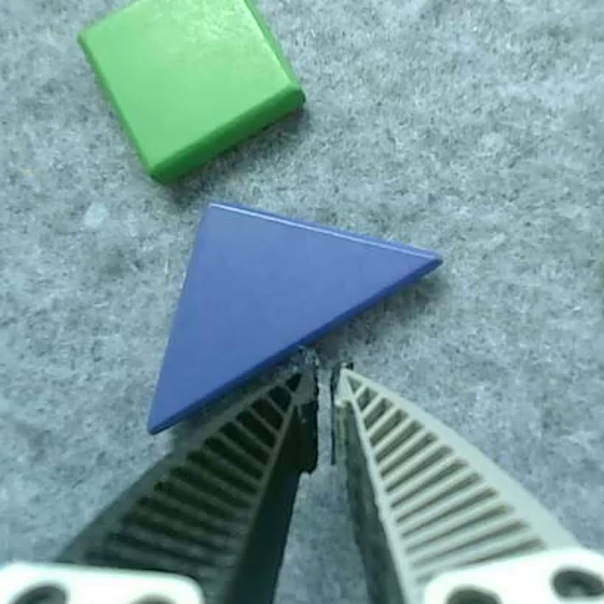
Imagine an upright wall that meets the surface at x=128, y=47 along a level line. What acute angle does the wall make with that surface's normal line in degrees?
0

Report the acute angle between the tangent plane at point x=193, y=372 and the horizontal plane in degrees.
1

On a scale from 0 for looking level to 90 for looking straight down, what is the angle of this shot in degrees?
79

